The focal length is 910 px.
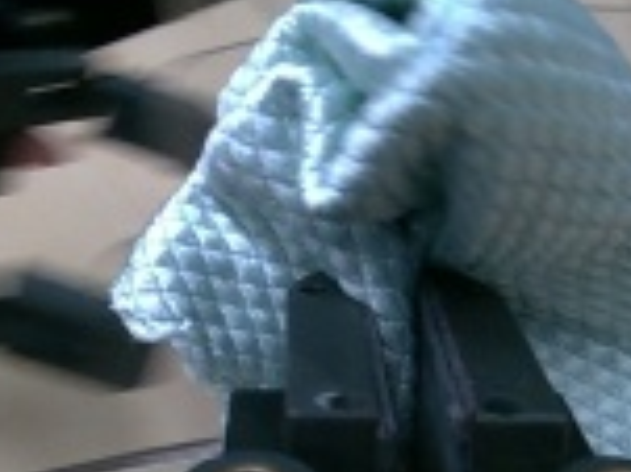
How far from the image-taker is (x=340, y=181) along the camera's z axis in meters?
0.089

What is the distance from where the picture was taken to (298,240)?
0.096 meters

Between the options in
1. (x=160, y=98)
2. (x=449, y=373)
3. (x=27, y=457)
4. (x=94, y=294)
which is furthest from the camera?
(x=27, y=457)

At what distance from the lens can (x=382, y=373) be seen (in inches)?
3.26

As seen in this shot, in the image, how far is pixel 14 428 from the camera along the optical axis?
1.062ft

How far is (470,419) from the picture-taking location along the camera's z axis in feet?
0.236

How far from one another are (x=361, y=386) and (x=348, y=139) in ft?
0.083

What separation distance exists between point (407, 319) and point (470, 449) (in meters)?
0.024

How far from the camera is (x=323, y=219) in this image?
92 mm

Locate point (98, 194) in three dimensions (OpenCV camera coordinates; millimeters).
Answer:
(-104, -20, 434)

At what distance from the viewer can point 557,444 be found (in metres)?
0.071

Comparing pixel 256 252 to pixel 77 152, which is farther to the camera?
pixel 77 152

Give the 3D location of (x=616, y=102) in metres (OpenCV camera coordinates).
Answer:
(0.028, -0.012, 0.085)

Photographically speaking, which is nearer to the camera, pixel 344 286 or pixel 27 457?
pixel 344 286

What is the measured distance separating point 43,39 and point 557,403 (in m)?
0.234

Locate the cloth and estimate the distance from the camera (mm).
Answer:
(520, 127), 85 mm

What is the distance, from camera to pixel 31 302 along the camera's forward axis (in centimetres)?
19.4

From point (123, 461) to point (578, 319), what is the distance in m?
0.242
